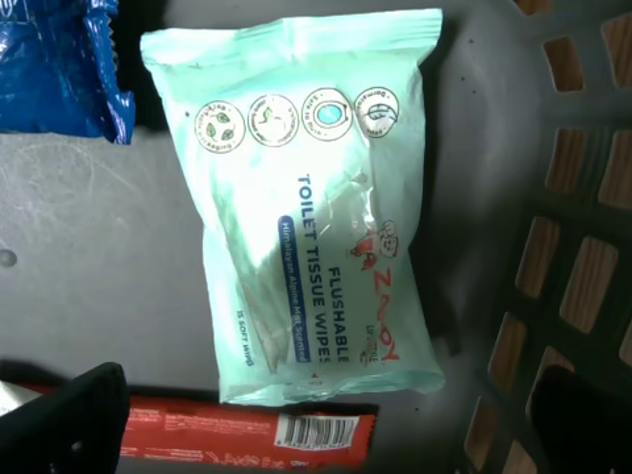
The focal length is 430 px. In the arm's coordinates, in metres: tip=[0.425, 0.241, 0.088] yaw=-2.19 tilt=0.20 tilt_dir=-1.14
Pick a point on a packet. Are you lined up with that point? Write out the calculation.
Packet: at (11, 58)
Where the gripper would land: (313, 309)
Offset right in the image ~ -0.080 m
Offset up in the image ~ 0.072 m
Image right, in the arm's axes = (cos(yaw), sin(yaw)) = (cos(-2.19), sin(-2.19)) = (-0.580, -0.814)
Image up, in the arm's axes = (-sin(yaw), cos(yaw)) = (0.814, -0.580)
Move = offset right * image right + offset up * image up = -0.080 * (-0.580, -0.814) + 0.072 * (0.814, -0.580) = (0.105, 0.023) m
Goal = tip + move = (0.425, 0.241) + (0.105, 0.023) = (0.530, 0.264) m
Length of the move = sqrt(0.105**2 + 0.023**2) = 0.107 m
Lined up (within 0.02 m)? 0.107 >= 0.02, so no
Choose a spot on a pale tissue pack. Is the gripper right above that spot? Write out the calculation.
Pale tissue pack: at (291, 92)
Where the gripper would land: (313, 309)
Offset right in the image ~ -0.006 m
Offset up in the image ~ 0.065 m
Image right, in the arm's axes = (cos(yaw), sin(yaw)) = (cos(-2.19), sin(-2.19)) = (-0.580, -0.814)
Image up, in the arm's axes = (-sin(yaw), cos(yaw)) = (0.814, -0.580)
Move = offset right * image right + offset up * image up = -0.006 * (-0.580, -0.814) + 0.065 * (0.814, -0.580) = (0.056, -0.033) m
Goal = tip + move = (0.425, 0.241) + (0.056, -0.033) = (0.481, 0.208) m
Length of the move = sqrt(0.056**2 + (-0.033)**2) = 0.065 m
Lined up (within 0.02 m)? 0.065 >= 0.02, so no
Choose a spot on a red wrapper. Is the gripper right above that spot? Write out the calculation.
Red wrapper: at (181, 429)
Where the gripper would land: (313, 309)
Offset right in the image ~ -0.050 m
Offset up in the image ~ -0.060 m
Image right, in the arm's axes = (cos(yaw), sin(yaw)) = (cos(-2.19), sin(-2.19)) = (-0.580, -0.814)
Image up, in the arm's axes = (-sin(yaw), cos(yaw)) = (0.814, -0.580)
Move = offset right * image right + offset up * image up = -0.050 * (-0.580, -0.814) + (-0.060) * (0.814, -0.580) = (-0.020, 0.075) m
Goal = tip + move = (0.425, 0.241) + (-0.020, 0.075) = (0.405, 0.316) m
Length of the move = sqrt((-0.020)**2 + 0.075**2) = 0.078 m
Lined up (within 0.02 m)? 0.078 >= 0.02, so no
